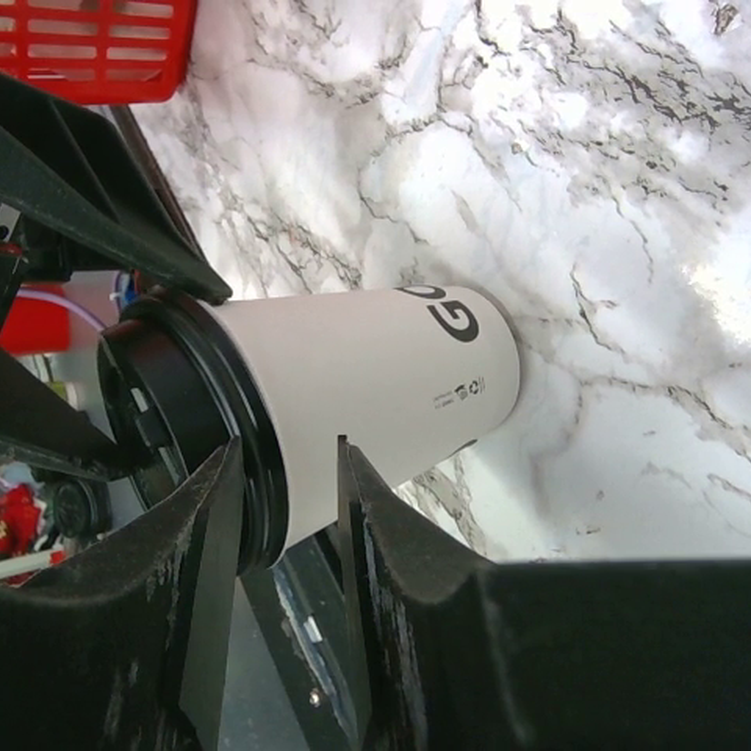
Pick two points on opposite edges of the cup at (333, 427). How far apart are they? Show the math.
True size ≈ 13.9 cm
Edges: (115, 434), (501, 422)
Size in pixels = √((501 − 115)² + (434 − 422)²) = 386 px
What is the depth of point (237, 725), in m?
0.529
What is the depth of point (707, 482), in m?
0.178
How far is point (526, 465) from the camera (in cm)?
23.4
